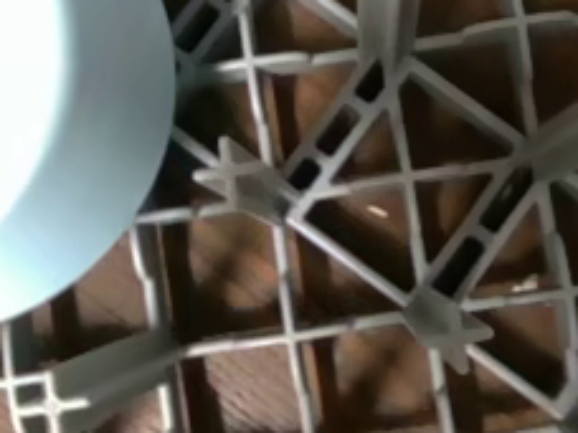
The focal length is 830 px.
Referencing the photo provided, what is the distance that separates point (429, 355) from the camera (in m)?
0.23

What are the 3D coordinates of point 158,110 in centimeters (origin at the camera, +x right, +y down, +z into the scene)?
(-2.9, -2.5, 19.3)

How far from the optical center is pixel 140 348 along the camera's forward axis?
0.677 feet

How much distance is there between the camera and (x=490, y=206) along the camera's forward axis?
228 millimetres

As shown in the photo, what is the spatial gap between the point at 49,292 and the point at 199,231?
0.209 ft

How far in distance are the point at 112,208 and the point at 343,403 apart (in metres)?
0.09

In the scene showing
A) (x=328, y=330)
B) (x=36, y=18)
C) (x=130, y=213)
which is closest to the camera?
(x=36, y=18)

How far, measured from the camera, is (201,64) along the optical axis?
0.777ft

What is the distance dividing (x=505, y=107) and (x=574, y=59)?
0.03 metres

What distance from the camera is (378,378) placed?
0.24 metres

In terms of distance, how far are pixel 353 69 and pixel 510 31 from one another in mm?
46

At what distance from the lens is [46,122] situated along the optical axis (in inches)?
6.35

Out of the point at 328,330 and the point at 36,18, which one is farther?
the point at 328,330

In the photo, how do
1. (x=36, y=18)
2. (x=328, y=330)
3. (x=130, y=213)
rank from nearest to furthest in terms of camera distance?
(x=36, y=18) < (x=130, y=213) < (x=328, y=330)

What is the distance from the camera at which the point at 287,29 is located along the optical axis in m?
0.25

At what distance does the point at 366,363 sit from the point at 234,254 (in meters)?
0.05

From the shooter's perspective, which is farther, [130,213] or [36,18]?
[130,213]

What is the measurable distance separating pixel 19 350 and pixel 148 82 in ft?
0.29

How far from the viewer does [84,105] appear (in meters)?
0.17

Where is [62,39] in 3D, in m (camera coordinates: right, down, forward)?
(-0.043, -0.034, 0.161)

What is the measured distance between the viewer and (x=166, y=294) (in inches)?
9.42

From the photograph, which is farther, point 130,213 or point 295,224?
point 295,224

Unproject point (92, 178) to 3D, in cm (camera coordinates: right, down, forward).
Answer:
(-4.0, -0.8, 17.7)
